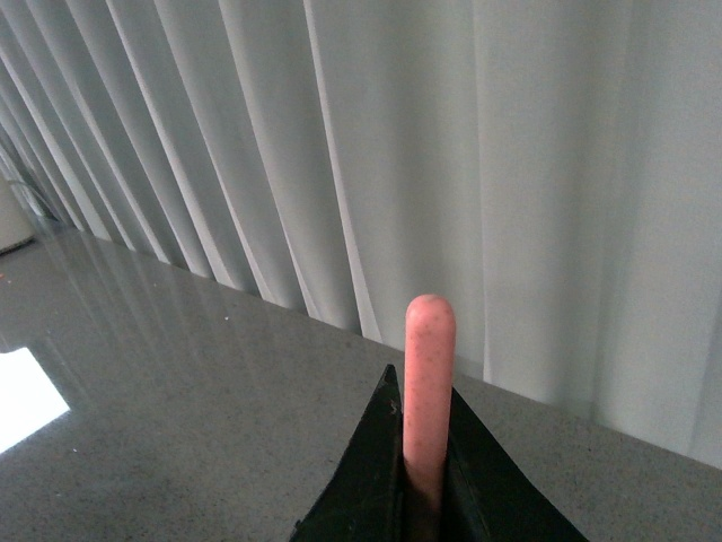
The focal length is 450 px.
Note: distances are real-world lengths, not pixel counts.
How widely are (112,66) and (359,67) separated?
1.688 feet

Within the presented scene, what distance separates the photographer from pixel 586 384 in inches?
20.91

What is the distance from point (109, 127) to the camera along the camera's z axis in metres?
0.866

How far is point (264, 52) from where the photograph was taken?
50.1cm

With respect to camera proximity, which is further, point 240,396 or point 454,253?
point 240,396

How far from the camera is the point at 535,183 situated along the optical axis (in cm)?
39.0

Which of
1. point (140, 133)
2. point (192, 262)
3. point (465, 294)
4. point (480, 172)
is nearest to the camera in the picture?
point (480, 172)

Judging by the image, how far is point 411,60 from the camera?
1.394 feet

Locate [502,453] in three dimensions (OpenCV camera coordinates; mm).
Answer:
(22, 28, 70)

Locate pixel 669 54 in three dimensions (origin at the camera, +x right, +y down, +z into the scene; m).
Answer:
(0.204, -0.147, 0.295)

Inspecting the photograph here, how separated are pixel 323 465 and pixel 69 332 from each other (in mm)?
654

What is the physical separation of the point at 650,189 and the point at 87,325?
0.957 meters

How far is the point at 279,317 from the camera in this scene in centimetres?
80.2

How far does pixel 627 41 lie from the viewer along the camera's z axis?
0.314m

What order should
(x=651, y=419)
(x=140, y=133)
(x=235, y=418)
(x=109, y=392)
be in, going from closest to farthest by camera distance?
(x=651, y=419) < (x=235, y=418) < (x=109, y=392) < (x=140, y=133)

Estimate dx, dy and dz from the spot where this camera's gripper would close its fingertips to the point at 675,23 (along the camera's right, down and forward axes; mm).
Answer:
(194, -186, 186)

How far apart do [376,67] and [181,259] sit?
747 millimetres

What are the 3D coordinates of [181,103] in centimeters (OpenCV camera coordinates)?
(-27.7, -26.6, 68.4)

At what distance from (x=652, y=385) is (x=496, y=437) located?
0.170 meters

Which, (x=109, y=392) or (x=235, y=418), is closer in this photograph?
(x=235, y=418)

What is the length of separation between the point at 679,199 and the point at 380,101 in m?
0.279

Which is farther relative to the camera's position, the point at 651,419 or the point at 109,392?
the point at 109,392

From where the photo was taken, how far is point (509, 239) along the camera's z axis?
43.3cm

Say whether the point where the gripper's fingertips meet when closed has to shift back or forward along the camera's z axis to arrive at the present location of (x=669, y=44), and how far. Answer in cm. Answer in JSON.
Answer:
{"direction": "forward", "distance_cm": 19.4}

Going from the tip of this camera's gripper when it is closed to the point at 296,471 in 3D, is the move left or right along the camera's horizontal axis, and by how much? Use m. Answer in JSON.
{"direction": "left", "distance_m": 0.082}

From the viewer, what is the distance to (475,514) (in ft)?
0.198

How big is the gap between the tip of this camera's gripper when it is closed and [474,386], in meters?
0.528
